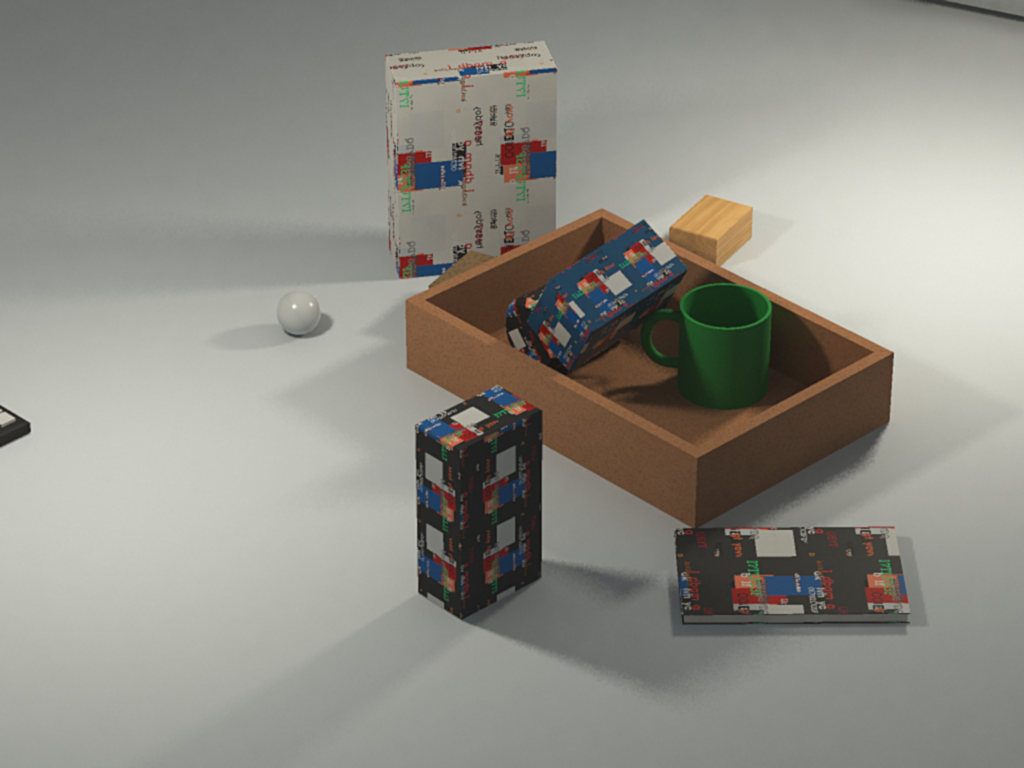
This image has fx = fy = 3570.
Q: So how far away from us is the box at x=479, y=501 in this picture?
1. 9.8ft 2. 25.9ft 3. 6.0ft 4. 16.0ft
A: 1.
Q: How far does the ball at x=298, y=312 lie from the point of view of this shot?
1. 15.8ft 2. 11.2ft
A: 2.
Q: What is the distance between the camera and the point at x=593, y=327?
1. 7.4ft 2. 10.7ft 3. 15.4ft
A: 2.
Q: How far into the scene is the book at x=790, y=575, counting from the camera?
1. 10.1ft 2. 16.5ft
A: 1.
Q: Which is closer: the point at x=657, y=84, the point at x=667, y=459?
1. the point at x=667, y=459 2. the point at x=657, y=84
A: 1.
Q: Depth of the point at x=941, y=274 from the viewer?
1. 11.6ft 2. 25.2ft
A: 1.
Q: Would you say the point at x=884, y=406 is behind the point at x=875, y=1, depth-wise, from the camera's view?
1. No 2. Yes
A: 1.
